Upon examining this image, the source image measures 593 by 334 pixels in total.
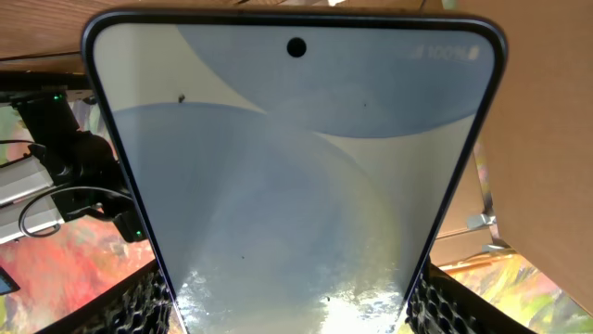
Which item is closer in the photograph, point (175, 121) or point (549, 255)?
point (175, 121)

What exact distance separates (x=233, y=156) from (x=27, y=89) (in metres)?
0.506

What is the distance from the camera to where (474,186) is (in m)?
0.940

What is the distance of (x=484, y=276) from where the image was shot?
102.1 centimetres

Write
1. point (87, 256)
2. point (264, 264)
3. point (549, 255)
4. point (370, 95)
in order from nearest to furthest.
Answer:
1. point (370, 95)
2. point (264, 264)
3. point (549, 255)
4. point (87, 256)

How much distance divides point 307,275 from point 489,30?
0.241ft

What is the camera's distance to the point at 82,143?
44.7 cm

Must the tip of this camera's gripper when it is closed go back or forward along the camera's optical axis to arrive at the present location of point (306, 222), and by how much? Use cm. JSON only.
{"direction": "back", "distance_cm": 1.8}

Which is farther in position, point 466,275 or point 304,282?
point 466,275

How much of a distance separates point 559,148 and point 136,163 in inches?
27.24

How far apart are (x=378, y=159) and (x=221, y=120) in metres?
0.035

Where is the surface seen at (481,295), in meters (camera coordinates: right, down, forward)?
(0.642, 0.445, 1.040)

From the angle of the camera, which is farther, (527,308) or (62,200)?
(527,308)

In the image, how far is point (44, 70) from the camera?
1.392ft

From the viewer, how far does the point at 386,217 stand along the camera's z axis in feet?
0.251

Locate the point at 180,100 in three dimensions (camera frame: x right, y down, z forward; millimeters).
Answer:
(-24, -14, 61)

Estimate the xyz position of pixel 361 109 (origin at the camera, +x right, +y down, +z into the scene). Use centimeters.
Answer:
(1.3, -1.2, 6.2)

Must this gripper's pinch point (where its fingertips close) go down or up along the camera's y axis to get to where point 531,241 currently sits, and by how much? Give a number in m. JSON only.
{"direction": "down", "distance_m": 0.144}

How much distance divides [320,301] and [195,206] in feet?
0.168

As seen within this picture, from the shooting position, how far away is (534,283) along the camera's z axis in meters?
1.004

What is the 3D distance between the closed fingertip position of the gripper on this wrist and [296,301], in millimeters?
9

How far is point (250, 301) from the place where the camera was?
0.314 feet

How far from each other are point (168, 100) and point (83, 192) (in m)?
0.484

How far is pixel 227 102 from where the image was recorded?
0.061 m

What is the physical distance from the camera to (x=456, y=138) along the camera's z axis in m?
0.065

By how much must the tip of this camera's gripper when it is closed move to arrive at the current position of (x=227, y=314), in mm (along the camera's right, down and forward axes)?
(-22, 14, 3)

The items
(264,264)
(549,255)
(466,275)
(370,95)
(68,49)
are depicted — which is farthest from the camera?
(466,275)
